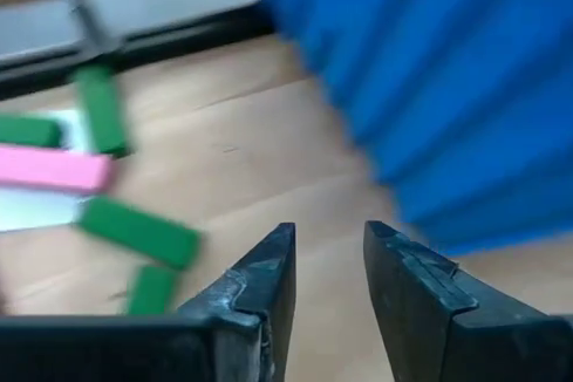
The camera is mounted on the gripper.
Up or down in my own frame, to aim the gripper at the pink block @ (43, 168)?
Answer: Down.
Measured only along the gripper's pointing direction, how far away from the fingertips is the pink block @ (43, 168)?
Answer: 5.1 inches.
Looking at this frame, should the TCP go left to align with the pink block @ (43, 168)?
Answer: Yes.
